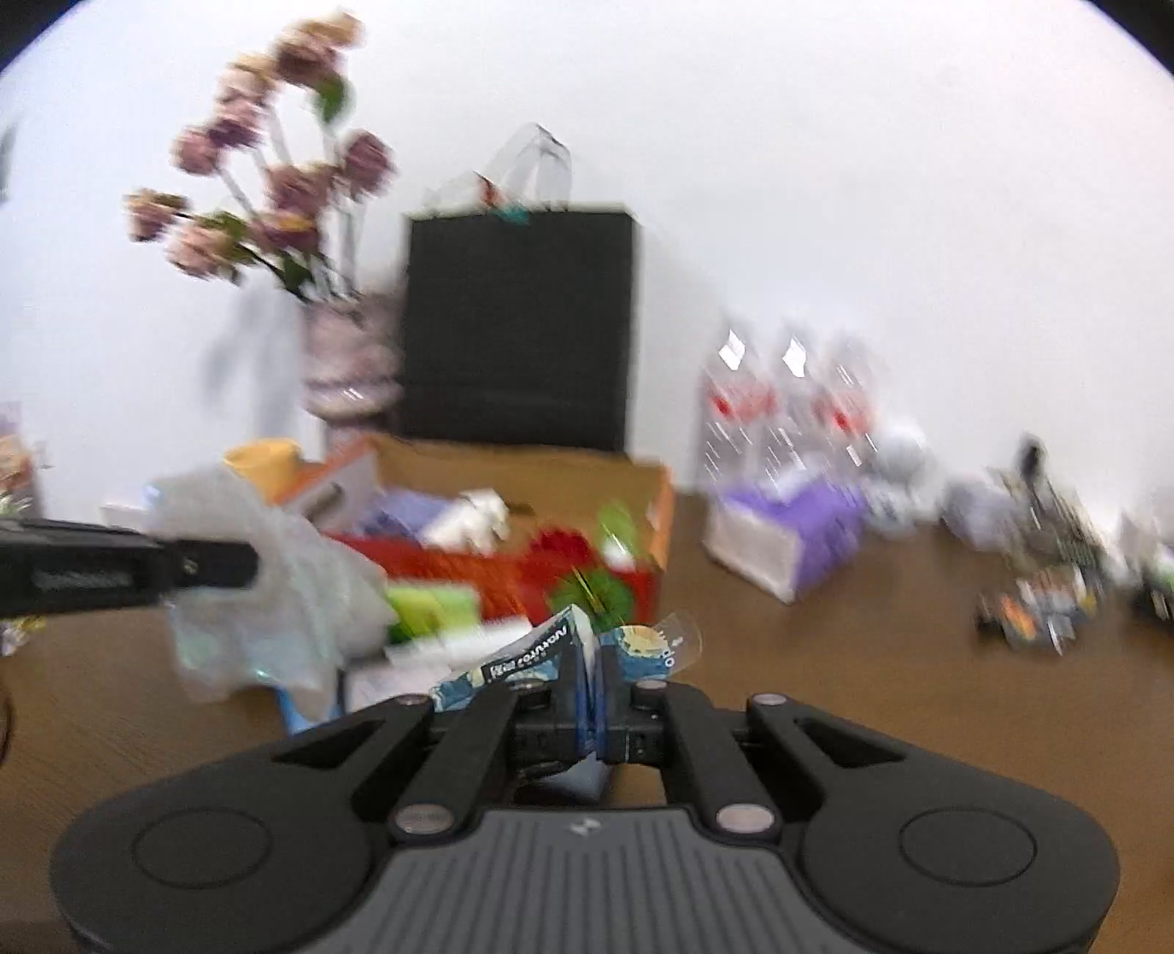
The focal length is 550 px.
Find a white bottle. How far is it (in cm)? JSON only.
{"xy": [735, 392], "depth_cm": 56.1}
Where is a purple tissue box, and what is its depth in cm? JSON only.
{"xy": [784, 544], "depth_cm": 42.2}
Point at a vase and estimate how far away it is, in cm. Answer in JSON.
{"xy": [352, 359], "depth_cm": 56.3}
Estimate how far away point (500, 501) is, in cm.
51.3
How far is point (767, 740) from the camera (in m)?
0.078
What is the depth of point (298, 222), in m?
0.425
